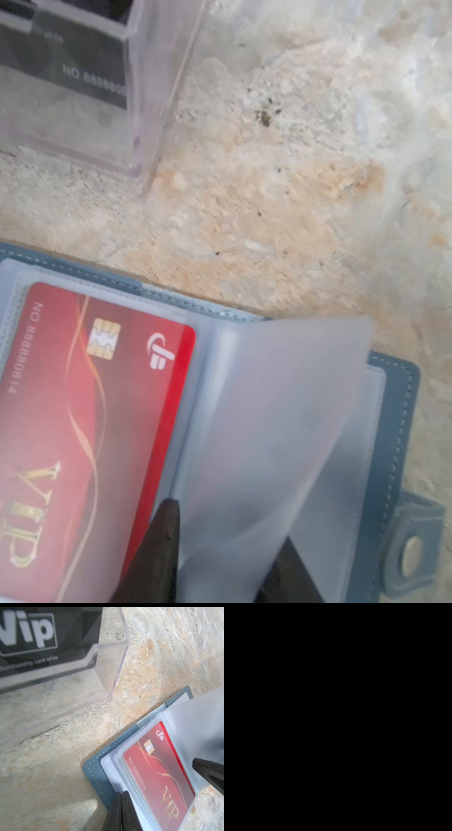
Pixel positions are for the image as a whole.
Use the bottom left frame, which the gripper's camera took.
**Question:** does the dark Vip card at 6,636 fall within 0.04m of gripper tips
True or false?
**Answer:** false

